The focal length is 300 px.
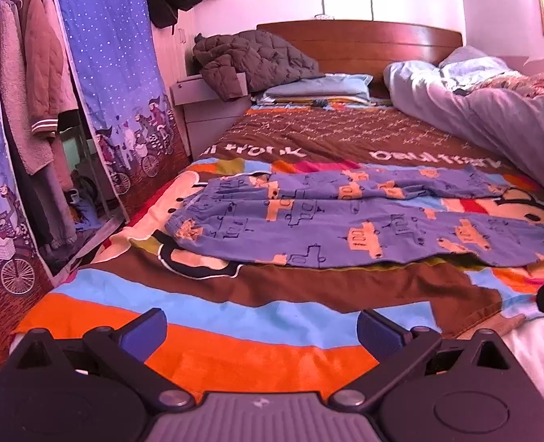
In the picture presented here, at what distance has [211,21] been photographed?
1.765 m

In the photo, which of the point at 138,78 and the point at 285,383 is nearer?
the point at 285,383

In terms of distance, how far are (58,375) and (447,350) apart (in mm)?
115

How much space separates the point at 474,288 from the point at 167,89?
5.397 feet

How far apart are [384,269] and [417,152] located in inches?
21.45

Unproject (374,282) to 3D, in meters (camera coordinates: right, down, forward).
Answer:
(0.108, 0.063, 0.294)

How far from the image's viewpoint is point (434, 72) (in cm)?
128.1

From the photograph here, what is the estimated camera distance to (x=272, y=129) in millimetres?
975

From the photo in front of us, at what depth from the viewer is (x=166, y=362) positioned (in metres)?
0.186

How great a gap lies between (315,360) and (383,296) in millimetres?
119

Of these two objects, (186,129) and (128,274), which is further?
(186,129)

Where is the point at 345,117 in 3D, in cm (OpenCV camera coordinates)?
(31.0, -43.5, 117.3)

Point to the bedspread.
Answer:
(259, 302)

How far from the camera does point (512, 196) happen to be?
18.75 inches

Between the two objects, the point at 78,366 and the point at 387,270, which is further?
the point at 387,270

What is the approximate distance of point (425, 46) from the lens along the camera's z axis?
5.243ft

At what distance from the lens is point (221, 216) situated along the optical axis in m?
0.421

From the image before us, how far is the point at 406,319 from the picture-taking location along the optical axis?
232 millimetres
